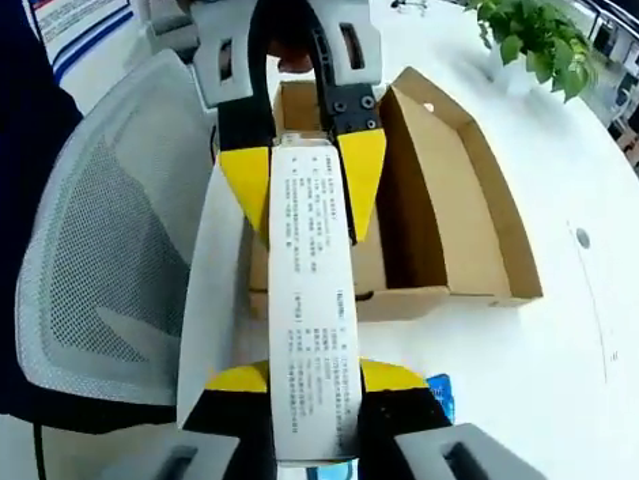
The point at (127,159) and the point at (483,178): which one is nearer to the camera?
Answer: the point at (127,159)
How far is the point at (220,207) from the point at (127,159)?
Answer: around 5 in
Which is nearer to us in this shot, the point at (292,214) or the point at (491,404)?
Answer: the point at (292,214)
